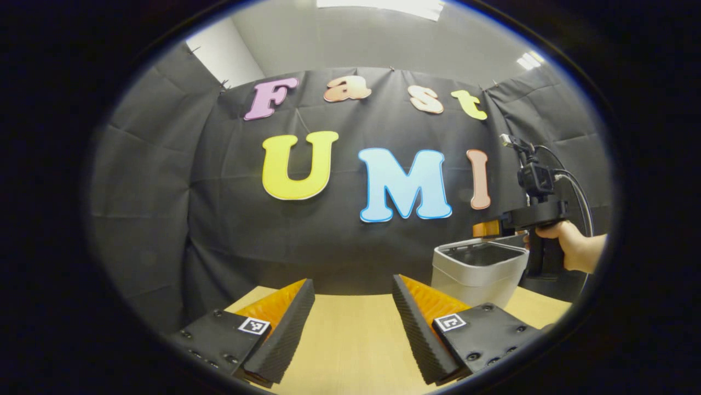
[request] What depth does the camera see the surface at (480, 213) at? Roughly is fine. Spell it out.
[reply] seven hundred thirty-three millimetres
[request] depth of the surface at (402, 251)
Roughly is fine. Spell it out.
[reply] seven hundred thirteen millimetres
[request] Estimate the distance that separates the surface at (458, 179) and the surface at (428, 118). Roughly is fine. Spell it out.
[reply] four hundred twenty millimetres
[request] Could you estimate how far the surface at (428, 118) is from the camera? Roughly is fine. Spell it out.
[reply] eight hundred ten millimetres
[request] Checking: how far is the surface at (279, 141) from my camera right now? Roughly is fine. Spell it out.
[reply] seven hundred seventy-six millimetres
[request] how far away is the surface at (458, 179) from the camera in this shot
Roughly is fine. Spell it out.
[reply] seven hundred fifty-seven millimetres
